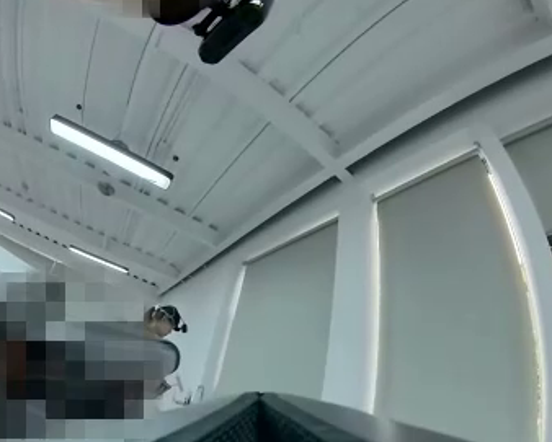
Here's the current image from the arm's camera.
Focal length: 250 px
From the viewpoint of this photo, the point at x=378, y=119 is 158 cm away.
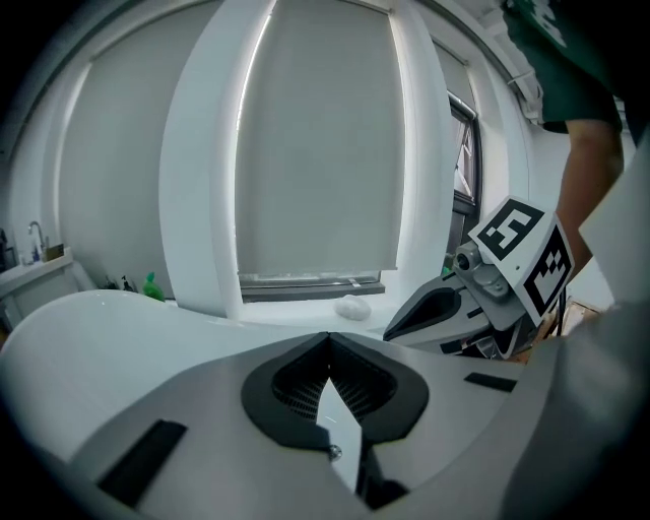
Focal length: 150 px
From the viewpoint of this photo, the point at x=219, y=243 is 44 cm away.
